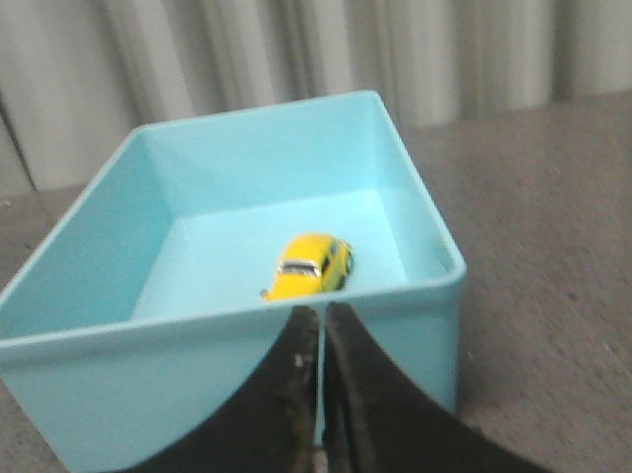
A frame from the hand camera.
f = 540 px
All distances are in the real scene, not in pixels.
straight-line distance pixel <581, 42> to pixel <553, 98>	3 in.
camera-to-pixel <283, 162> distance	22 in.
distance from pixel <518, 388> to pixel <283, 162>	12 in.
